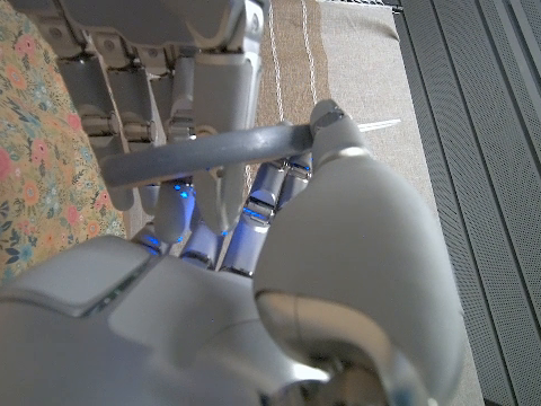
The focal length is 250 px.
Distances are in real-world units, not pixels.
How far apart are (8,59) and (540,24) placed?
5.523ft

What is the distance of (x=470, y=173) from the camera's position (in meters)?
1.293

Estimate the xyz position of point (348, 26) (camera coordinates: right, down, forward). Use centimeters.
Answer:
(26.0, -53.8, 84.4)

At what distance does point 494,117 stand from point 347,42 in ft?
2.917

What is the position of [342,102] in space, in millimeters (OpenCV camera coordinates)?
(216, -279, 760)

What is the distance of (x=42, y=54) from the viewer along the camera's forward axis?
0.963 ft

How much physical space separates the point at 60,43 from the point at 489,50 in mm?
1671

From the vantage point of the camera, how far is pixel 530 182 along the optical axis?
1.062 m

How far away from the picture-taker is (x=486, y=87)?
121.2 cm

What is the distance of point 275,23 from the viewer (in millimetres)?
797

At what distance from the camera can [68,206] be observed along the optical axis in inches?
11.41

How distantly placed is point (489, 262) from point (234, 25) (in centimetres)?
160.9

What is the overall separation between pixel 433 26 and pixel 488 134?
68.1cm

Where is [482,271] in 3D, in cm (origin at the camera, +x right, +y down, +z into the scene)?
(108.3, 32.2, 125.2)

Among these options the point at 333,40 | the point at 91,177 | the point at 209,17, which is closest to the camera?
the point at 209,17

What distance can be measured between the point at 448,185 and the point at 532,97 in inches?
18.76

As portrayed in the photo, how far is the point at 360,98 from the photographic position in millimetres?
775

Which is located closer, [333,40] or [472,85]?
[333,40]

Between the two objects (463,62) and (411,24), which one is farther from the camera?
(411,24)

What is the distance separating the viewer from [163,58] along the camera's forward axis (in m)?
0.135

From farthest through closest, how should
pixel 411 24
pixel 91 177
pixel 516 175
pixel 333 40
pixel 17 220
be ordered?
pixel 411 24, pixel 516 175, pixel 333 40, pixel 91 177, pixel 17 220

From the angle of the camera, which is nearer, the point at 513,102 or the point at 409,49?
the point at 513,102

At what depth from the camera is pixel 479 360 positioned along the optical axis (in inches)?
50.68
